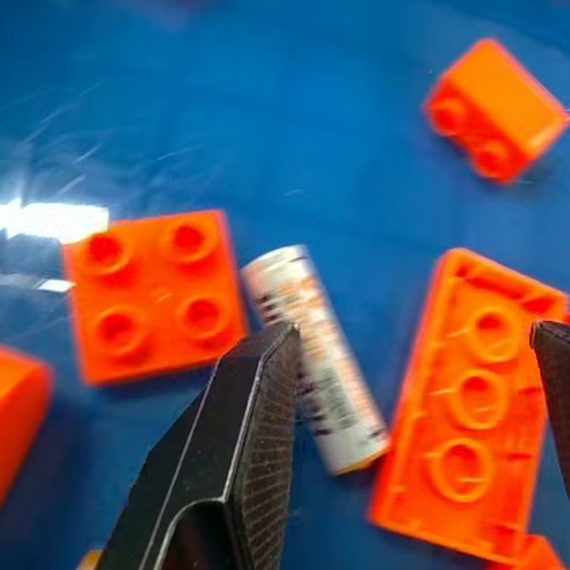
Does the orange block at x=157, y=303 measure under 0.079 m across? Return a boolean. True
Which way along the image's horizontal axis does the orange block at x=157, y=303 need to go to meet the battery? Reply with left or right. Right
